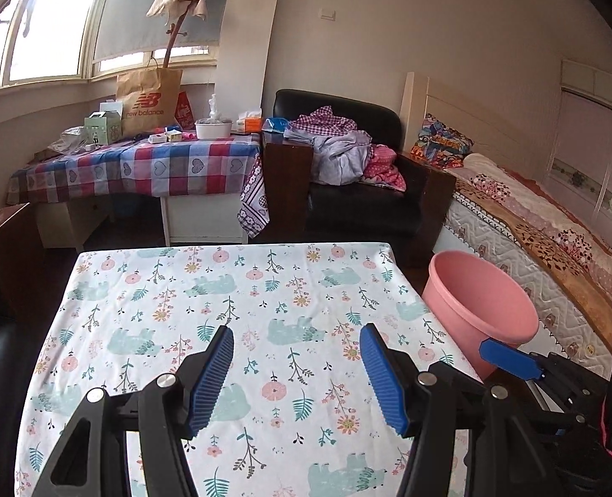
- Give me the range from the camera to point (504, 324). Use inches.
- Roughly 15.0 in
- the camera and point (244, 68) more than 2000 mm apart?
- No
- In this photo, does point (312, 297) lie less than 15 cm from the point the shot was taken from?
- No
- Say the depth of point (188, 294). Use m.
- Roughly 0.304 m
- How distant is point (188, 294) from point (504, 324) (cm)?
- Roughly 54.9 cm
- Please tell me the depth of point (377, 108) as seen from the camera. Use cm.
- Roughly 146.7 cm
